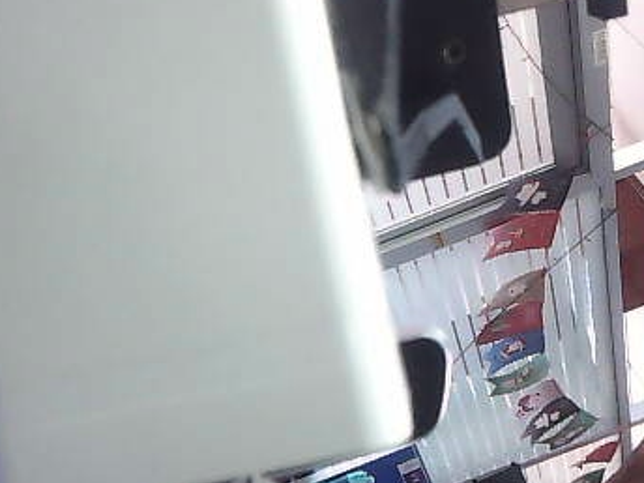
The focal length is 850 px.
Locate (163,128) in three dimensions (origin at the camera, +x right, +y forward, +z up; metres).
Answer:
(-0.015, 0.081, 0.011)

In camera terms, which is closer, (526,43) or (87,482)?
(87,482)

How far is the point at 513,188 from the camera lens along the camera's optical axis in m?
2.225

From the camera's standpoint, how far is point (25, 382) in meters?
0.081

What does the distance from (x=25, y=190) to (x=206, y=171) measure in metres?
0.017

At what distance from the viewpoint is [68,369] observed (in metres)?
0.081

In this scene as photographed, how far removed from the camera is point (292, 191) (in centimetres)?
8.1

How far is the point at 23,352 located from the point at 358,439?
33 mm

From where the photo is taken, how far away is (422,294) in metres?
2.381

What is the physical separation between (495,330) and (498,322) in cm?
2.9

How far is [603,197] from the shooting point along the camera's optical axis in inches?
91.27

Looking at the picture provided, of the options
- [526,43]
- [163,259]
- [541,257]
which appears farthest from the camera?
[541,257]

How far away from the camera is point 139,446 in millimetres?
84

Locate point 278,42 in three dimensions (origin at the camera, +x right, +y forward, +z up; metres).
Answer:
(-0.004, 0.081, 0.019)

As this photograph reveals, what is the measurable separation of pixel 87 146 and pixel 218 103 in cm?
1.3

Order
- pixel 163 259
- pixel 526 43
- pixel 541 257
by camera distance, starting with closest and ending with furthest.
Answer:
pixel 163 259
pixel 526 43
pixel 541 257

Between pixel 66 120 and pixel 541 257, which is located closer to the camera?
pixel 66 120

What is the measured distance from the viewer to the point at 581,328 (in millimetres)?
2660

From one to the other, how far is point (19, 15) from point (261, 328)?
3.8cm

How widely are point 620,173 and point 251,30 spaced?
239.3 cm

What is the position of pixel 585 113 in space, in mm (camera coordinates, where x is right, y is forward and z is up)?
(663, 2127, 324)

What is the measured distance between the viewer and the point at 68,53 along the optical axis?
8.1 centimetres
